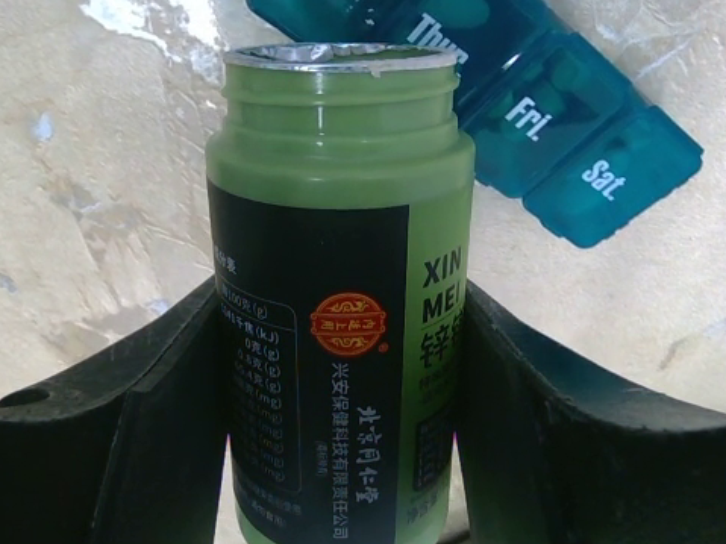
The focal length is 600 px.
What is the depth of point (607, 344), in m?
0.22
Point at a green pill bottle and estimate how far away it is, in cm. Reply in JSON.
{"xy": [341, 158], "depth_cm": 9.1}
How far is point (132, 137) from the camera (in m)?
0.17
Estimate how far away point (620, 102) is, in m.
0.14
